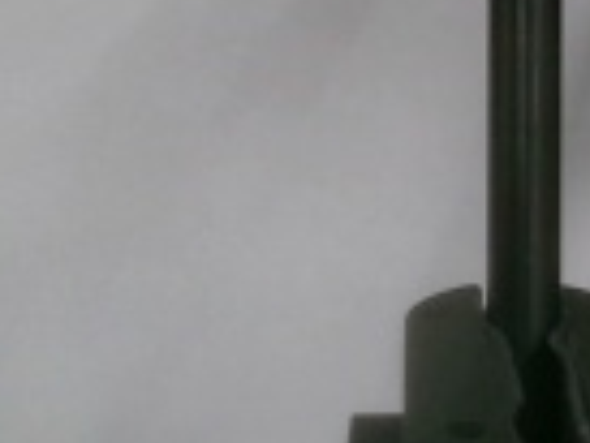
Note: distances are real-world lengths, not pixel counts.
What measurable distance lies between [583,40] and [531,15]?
0.755 ft

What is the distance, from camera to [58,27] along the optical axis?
1.021 feet

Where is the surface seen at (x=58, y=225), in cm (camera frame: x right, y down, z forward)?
(-5.9, 0.2, 24.8)

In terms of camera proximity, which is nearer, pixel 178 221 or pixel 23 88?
pixel 178 221

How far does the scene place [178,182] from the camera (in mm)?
261

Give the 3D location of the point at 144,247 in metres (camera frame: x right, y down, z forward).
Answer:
(-0.037, 0.007, 0.243)

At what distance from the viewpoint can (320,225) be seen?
25.0 cm

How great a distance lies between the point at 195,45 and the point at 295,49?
0.031m

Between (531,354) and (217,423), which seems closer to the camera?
(531,354)

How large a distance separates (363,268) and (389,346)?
1.01 inches

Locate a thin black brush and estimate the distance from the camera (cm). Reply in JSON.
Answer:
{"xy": [518, 118], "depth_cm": 10.2}

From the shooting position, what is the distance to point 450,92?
29.4cm

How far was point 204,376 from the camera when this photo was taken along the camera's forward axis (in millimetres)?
214

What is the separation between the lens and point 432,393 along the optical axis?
0.084m

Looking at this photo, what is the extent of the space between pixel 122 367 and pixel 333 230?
0.067 meters

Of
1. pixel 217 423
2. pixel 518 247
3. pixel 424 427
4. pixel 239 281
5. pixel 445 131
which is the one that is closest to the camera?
pixel 424 427

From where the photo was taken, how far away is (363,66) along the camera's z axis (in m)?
0.303

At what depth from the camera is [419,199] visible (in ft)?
0.848
